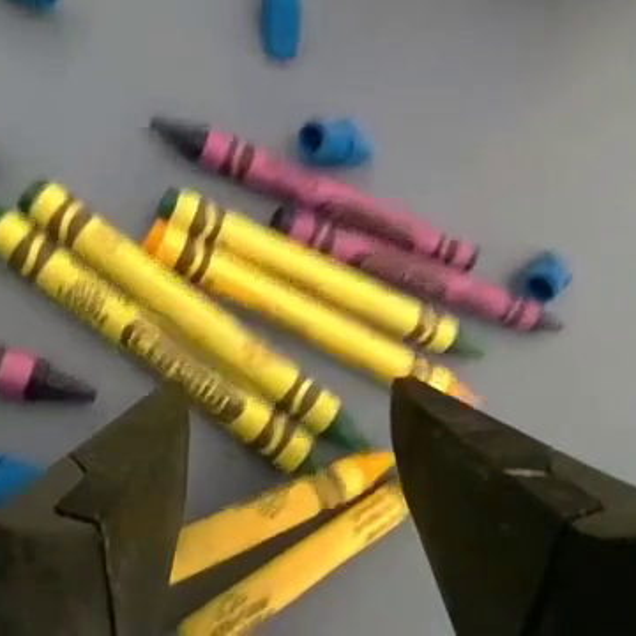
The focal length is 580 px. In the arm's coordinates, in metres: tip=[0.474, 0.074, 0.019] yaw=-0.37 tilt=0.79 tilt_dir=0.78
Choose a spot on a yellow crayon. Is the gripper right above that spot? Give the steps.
Yellow crayon: at (278, 583)
Spot straight below the gripper: (264, 422)
Gap right in the picture ≈ 0.003 m
Gap up in the picture ≈ -0.031 m
Picture right, in the arm's axes = (cos(yaw), sin(yaw)) = (cos(-0.37), sin(-0.37)) = (0.932, -0.362)
Picture up, in the arm's axes = (-sin(yaw), cos(yaw)) = (0.362, 0.932)
Move = gap right · picture right + gap up · picture up = 0.003 · (0.932, -0.362) + (-0.031) · (0.362, 0.932) = (-0.008, -0.030) m
Goal = tip + move = (0.474, 0.074) + (-0.008, -0.030) = (0.466, 0.044) m
Distance to move = √((-0.008)² + (-0.030)²) = 0.031 m
Lined up (within 0.02 m)? 0.031 ≥ 0.02, so no
